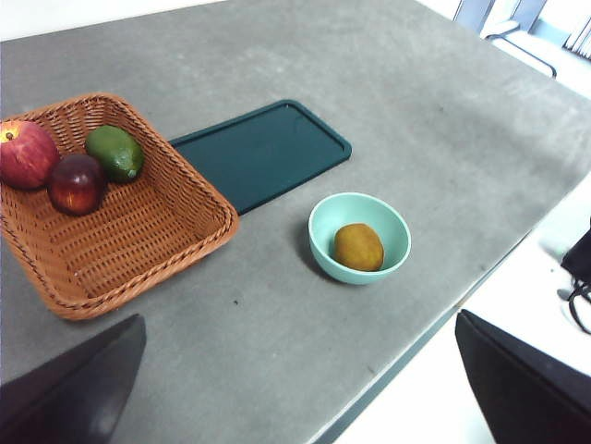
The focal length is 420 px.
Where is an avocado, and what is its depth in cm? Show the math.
Location: (115, 153)
Edge pixels: (97, 127), (135, 178)
Size in pixels = √((135 - 97)² + (178 - 127)²) = 64 px
Actual size ≈ 7.5 cm
Depth = focal length × actual size / size in pixels = 420 × 7.5 / 64 = 49.2 cm
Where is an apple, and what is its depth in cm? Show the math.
Location: (27, 154)
Edge pixels: (30, 121), (30, 190)
Size in pixels = 190 - 121 = 69 px
Actual size ≈ 7.6 cm
Depth = focal length × actual size / size in pixels = 420 × 7.6 / 69 = 46.3 cm
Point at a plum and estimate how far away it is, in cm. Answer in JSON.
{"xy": [77, 183], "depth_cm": 45.0}
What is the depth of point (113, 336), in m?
0.11
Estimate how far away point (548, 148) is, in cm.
75.9
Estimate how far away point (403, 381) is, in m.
0.43
